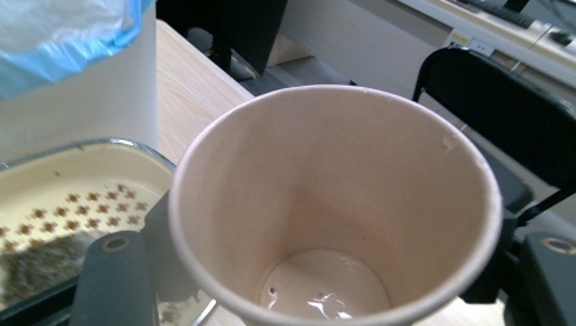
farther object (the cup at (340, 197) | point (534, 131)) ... Point (534, 131).
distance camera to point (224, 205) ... 9 cm.
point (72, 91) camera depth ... 18 cm.
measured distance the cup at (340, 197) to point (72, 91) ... 17 cm.
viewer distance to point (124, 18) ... 15 cm.
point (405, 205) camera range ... 10 cm.
